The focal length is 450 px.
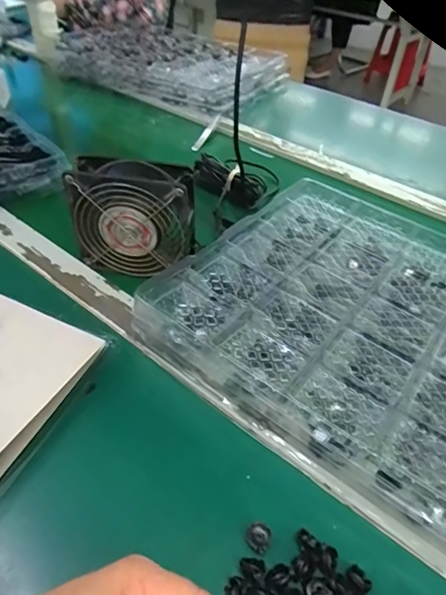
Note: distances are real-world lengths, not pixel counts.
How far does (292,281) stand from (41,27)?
1.02 m

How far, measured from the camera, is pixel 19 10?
147.3 centimetres

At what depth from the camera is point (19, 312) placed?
0.40 m

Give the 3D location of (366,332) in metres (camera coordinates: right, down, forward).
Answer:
(0.128, 0.031, 0.398)

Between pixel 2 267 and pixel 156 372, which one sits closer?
pixel 156 372

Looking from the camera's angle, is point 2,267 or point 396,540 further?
point 2,267

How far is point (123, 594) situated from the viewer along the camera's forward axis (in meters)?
0.19

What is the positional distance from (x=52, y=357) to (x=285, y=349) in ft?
0.62

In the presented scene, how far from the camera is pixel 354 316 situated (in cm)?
41.1

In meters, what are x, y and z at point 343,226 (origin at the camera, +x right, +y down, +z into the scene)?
(0.140, -0.083, 0.518)

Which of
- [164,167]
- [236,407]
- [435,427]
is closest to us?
[435,427]

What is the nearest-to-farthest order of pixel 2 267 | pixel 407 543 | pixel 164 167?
pixel 407 543 < pixel 164 167 < pixel 2 267

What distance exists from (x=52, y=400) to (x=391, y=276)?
0.34 metres

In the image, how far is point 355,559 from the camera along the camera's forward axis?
0.29m

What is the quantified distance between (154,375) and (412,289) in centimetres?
27.0

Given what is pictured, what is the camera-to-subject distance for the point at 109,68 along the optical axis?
958mm

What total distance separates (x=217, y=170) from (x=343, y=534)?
0.52 m

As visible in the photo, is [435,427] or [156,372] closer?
[435,427]

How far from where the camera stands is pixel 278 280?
44.0 cm

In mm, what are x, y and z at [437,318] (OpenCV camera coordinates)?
(205, 20, 426)

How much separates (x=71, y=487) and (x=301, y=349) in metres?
0.20

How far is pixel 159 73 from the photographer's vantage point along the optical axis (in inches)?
36.01

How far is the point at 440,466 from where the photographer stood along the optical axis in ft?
1.00
